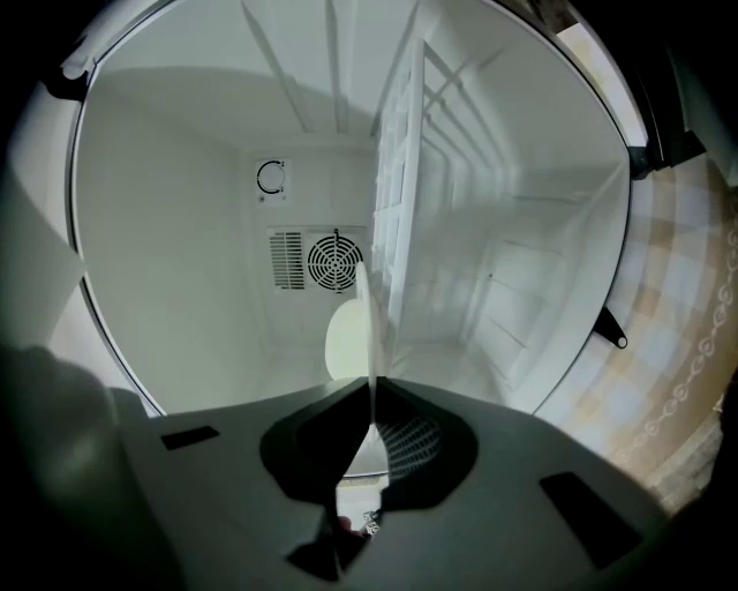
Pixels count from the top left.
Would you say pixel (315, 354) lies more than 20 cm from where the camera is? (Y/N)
Y

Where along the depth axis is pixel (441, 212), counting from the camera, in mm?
About 230 mm.

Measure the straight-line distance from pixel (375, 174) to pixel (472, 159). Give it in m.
Just about 0.143 m.

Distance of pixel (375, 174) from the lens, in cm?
Roughly 19.8 cm.

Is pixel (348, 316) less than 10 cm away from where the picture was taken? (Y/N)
N

